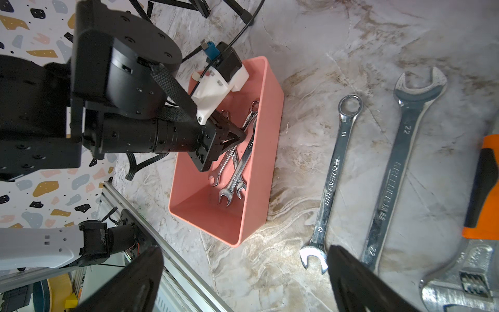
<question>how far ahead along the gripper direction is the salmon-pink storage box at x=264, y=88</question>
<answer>17.0 cm or so.</answer>
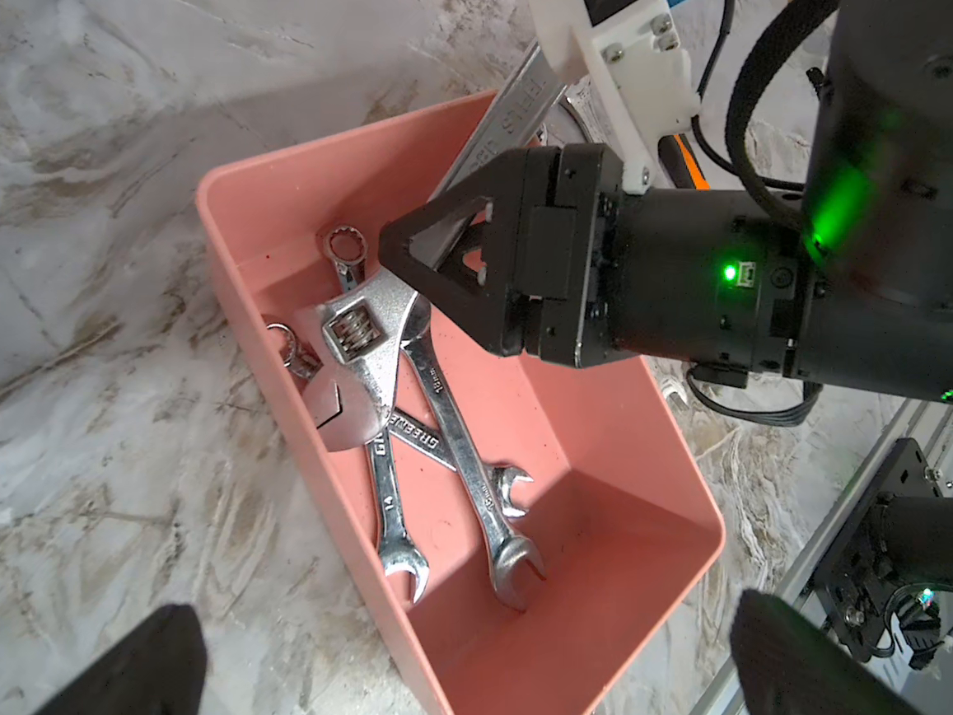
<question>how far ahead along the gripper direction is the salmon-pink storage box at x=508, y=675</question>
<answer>9.1 cm or so.</answer>
